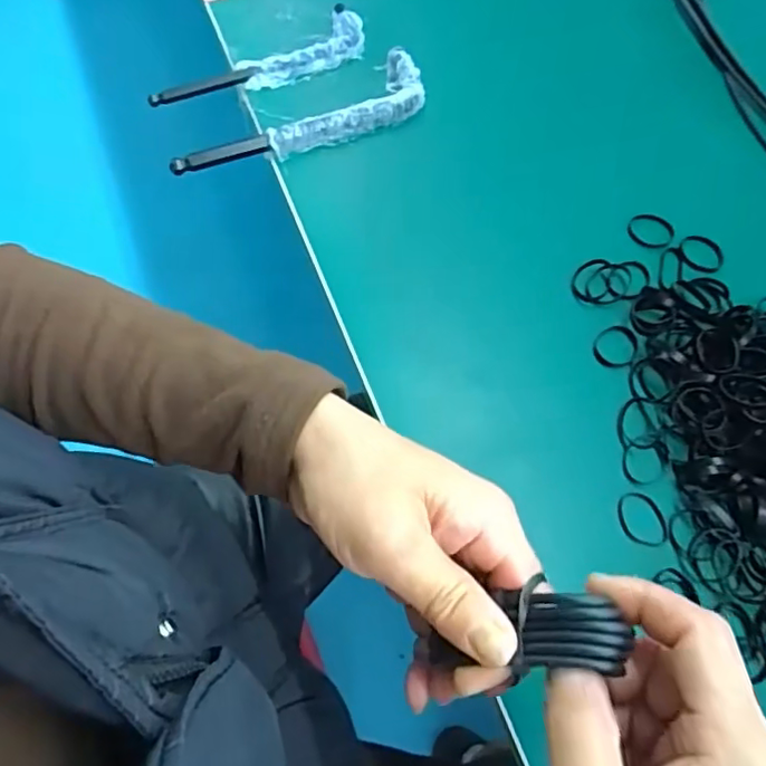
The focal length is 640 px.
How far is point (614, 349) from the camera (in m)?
0.377
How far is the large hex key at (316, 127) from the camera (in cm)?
42.0
